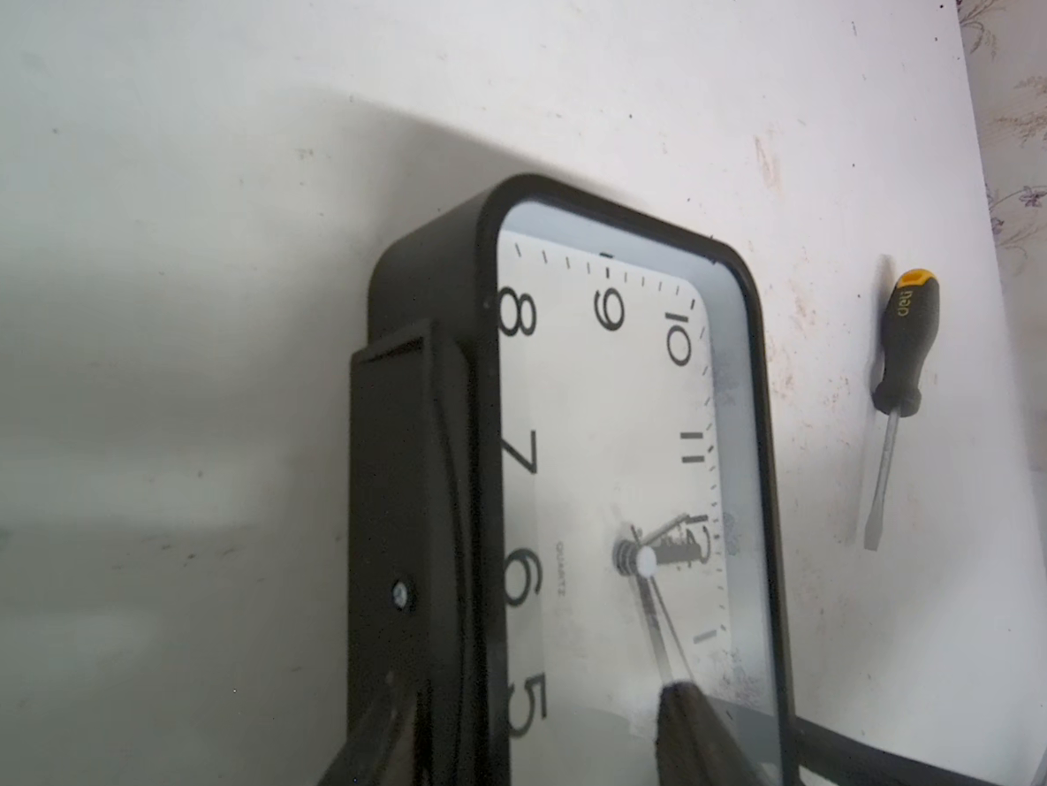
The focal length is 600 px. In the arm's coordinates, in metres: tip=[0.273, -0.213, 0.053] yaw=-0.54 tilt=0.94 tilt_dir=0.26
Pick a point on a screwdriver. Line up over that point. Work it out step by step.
Screwdriver: at (914, 302)
Where the gripper would land: (403, 650)
Gap right in the picture ≈ 0.295 m
Gap up in the picture ≈ 0.120 m
Picture right, in the arm's axes = (cos(yaw), sin(yaw)) = (cos(-0.54), sin(-0.54)) = (0.858, -0.514)
Picture up, in the arm's axes = (-sin(yaw), cos(yaw)) = (0.514, 0.858)
Move = gap right × picture right + gap up × picture up = 0.295 × (0.858, -0.514) + 0.120 × (0.514, 0.858) = (0.315, -0.049) m
Target = tip + move = (0.273, -0.213) + (0.315, -0.049) = (0.588, -0.262) m
Distance to move = √(0.315² + (-0.049)²) = 0.319 m
Lined up already (within 0.02 m)? 0.319 ≥ 0.02, so no
